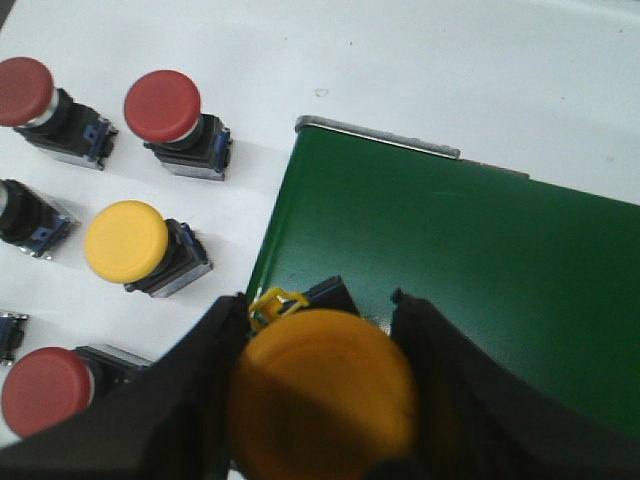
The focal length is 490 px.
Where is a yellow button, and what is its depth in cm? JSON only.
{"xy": [127, 235], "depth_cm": 22.4}
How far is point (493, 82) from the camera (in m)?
0.314
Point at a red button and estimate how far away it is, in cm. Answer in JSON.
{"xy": [163, 100], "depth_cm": 24.1}
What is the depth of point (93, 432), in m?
0.065
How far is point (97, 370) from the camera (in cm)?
23.2
